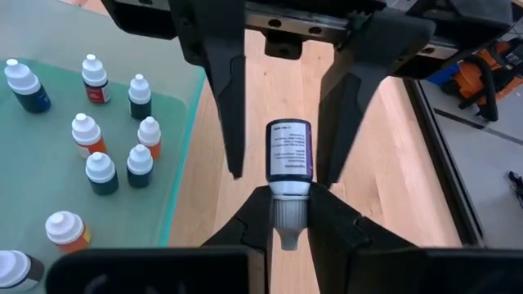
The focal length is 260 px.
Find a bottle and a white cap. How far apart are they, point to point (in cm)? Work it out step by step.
Bottle: at (24, 84), depth ≈ 19.6 cm
White cap: at (100, 171), depth ≈ 18.6 cm
Offset across the image ≈ 9.0 cm
Depth offset = 19.6 - 18.6 = 1.0 cm
Straight-line distance = √(offset across the image² + depth offset²) = √(9.0² + 1.0²) = 9.1 cm
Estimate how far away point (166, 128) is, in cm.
26.2
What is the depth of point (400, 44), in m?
0.12
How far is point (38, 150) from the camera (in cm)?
20.9
